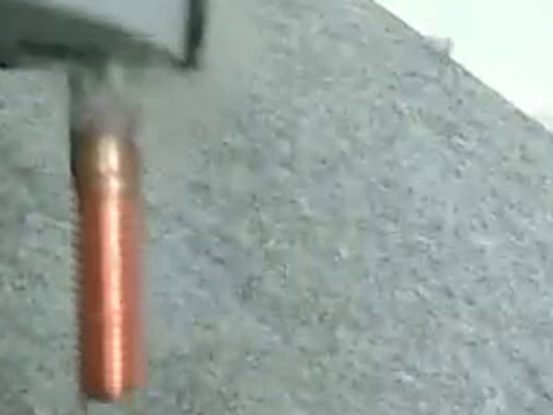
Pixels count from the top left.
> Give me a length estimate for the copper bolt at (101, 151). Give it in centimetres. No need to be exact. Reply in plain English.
3 centimetres or so.
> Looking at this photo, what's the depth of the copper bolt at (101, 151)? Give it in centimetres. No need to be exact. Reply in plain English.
It's about 12 centimetres away.
